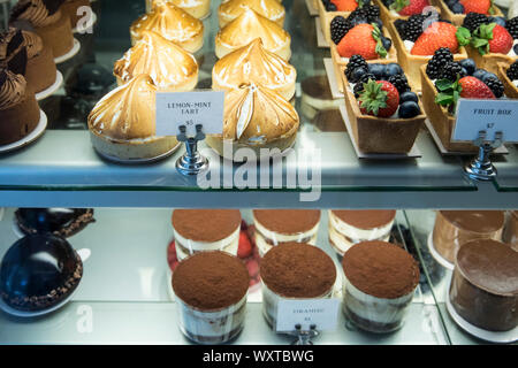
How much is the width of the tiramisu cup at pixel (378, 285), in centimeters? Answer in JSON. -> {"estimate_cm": 7.4}
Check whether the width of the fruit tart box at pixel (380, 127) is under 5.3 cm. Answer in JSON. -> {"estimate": false}
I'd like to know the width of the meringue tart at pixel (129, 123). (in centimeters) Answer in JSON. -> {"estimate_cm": 7.5}
